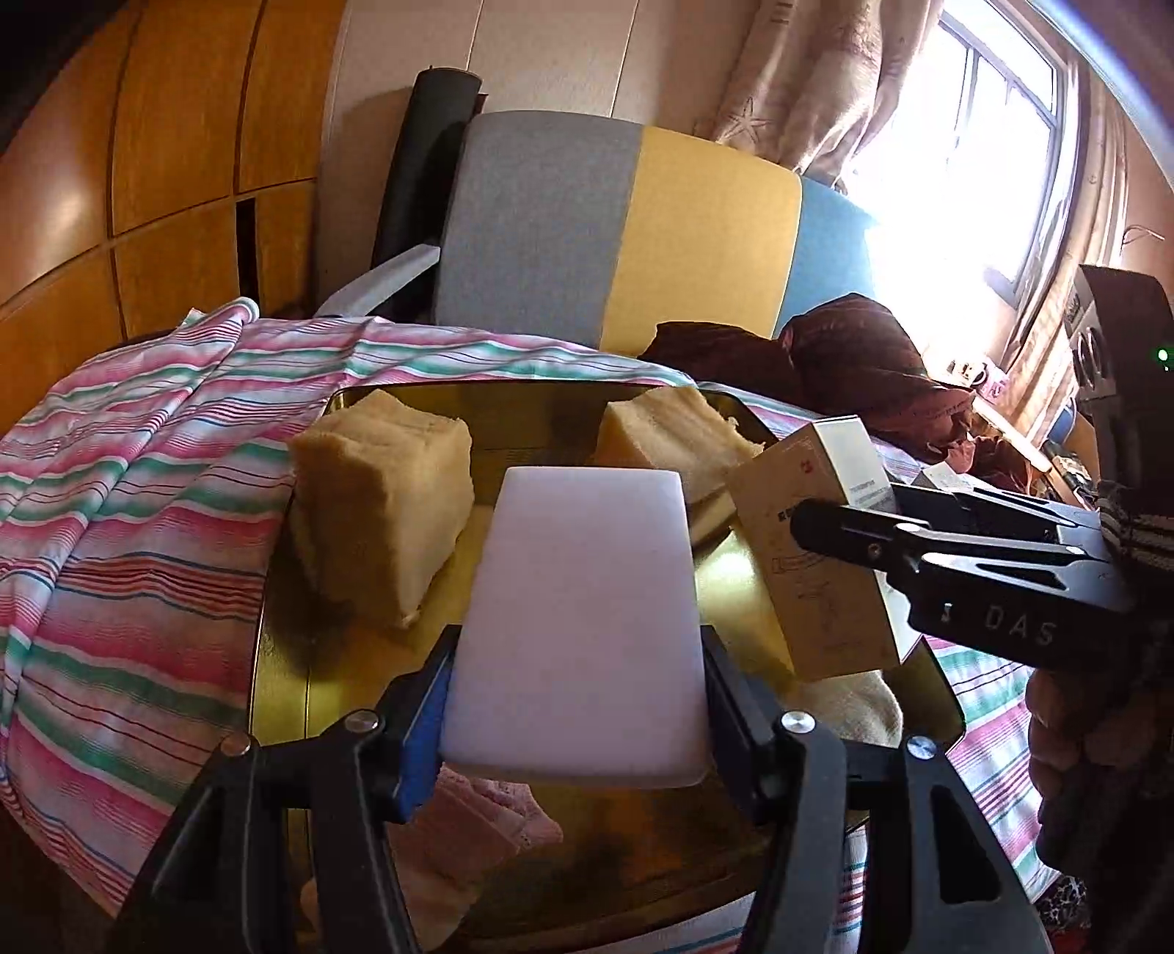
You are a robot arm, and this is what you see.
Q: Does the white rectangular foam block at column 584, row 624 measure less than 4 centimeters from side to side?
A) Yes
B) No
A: B) No
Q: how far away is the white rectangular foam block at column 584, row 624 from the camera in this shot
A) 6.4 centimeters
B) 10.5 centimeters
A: B) 10.5 centimeters
